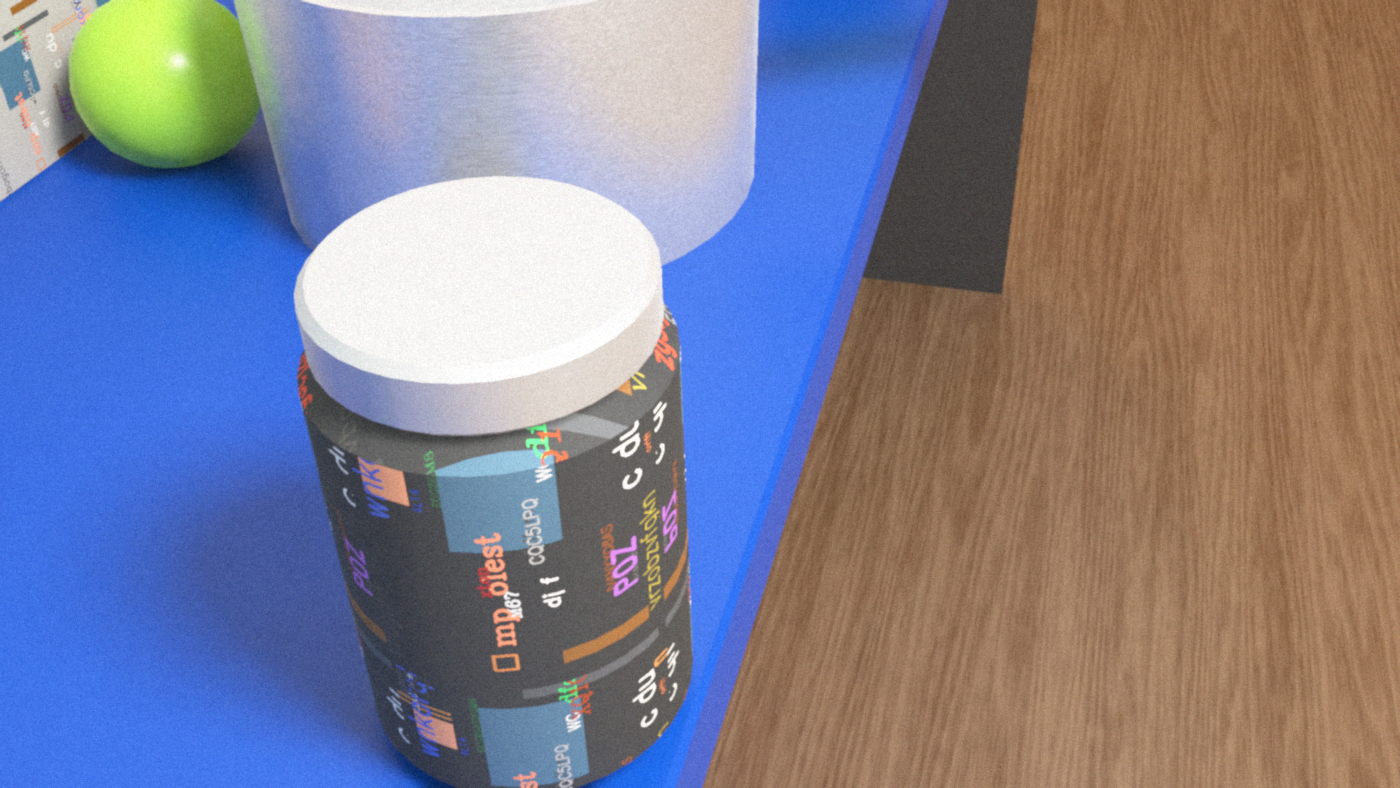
Q: What's the straight distance from the jar seen at 504,475 over to the spot at 374,536?
a. 7 cm b. 3 cm c. 2 cm d. 14 cm
A: b.
Q: am i right that the spot at 594,462 is further from camera than the spot at 100,609
a. Yes b. No
A: b.
Q: Is the spot at 558,251 in front of the spot at 966,723, as seen from the camera?
a. No b. Yes
A: b.
